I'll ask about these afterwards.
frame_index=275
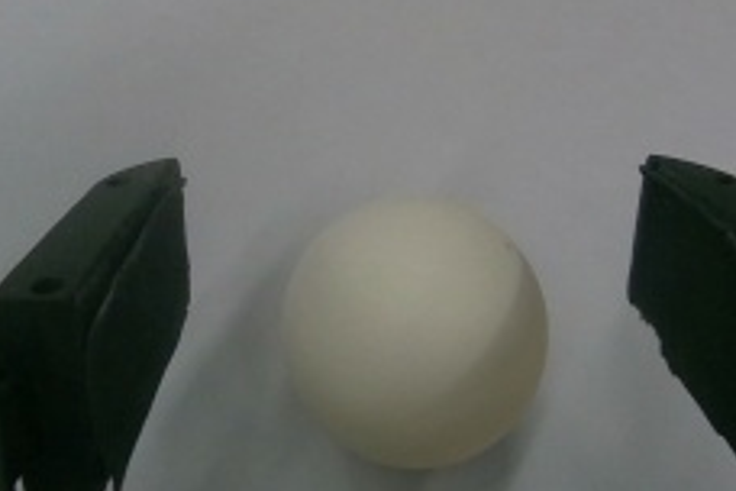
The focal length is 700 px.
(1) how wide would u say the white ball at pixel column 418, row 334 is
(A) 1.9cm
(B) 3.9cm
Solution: B
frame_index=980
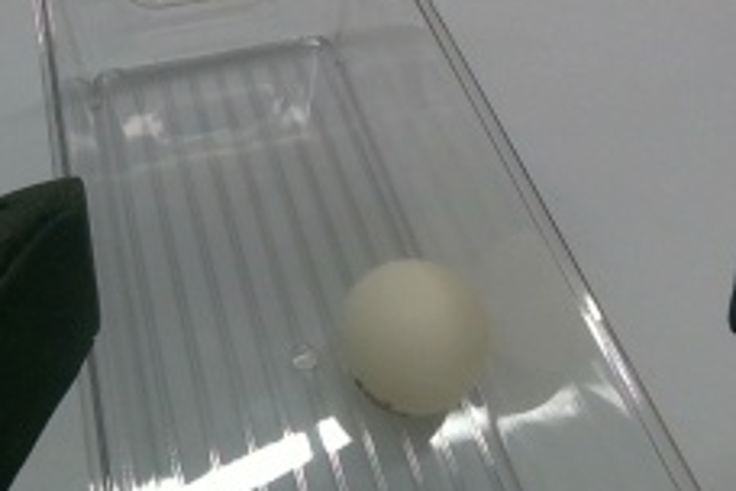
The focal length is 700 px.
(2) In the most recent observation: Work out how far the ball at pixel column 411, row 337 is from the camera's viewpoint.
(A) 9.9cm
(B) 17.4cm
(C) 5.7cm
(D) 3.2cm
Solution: B
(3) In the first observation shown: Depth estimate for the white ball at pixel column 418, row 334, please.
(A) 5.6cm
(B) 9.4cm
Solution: B
